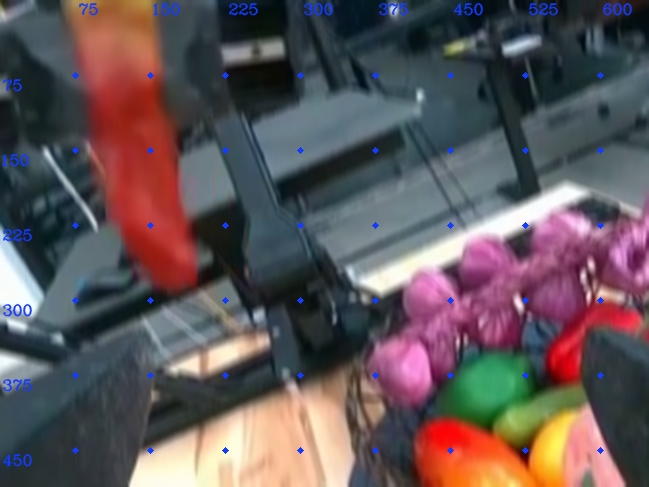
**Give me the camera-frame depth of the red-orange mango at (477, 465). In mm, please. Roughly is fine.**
389 mm.

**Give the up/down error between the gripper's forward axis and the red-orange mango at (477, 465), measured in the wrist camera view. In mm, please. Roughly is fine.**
You need 211 mm down.

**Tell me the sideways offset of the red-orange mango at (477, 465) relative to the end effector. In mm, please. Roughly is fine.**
Roughly 89 mm right for the red-orange mango at (477, 465).

